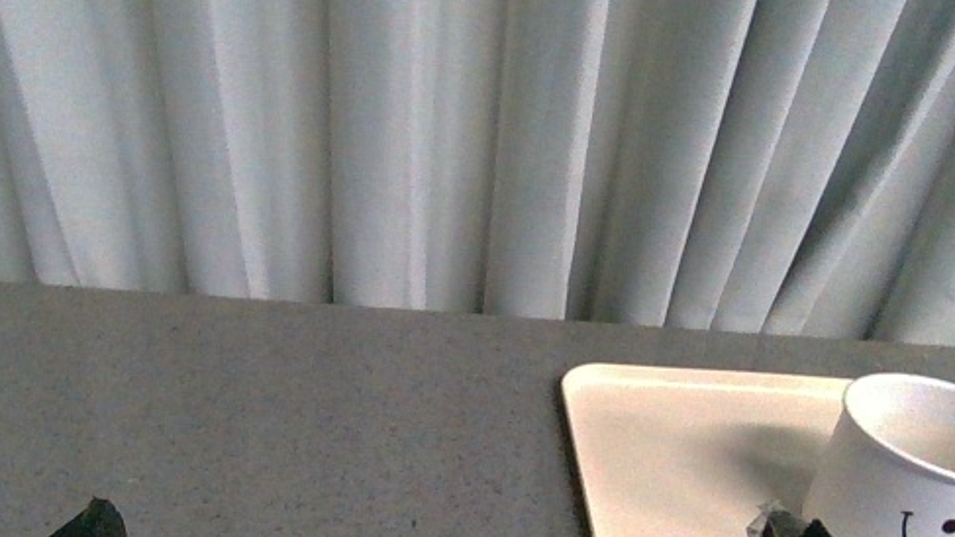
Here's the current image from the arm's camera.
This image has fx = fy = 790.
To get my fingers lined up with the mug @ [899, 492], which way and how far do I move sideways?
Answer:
23.6 cm right
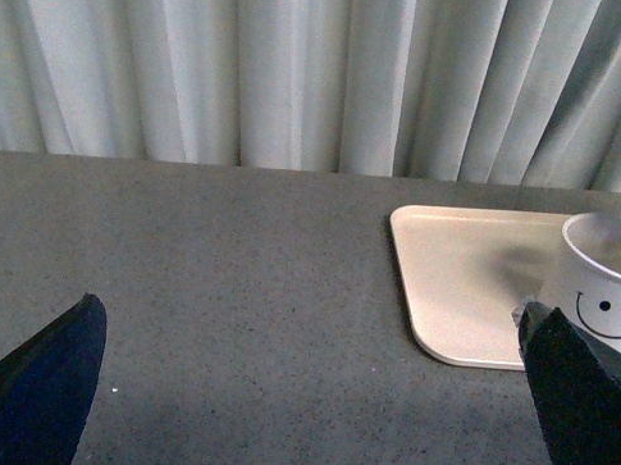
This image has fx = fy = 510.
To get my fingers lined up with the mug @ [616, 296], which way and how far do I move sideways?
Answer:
23.8 cm right
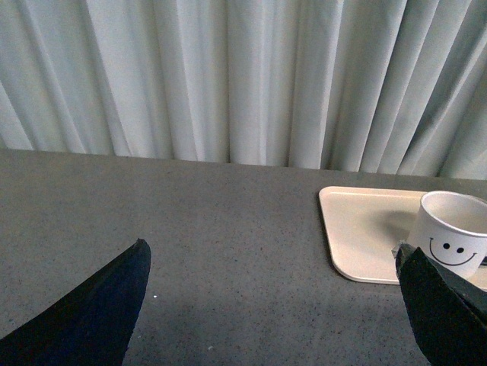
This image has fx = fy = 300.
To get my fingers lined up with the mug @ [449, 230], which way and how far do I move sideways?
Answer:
23.1 cm right
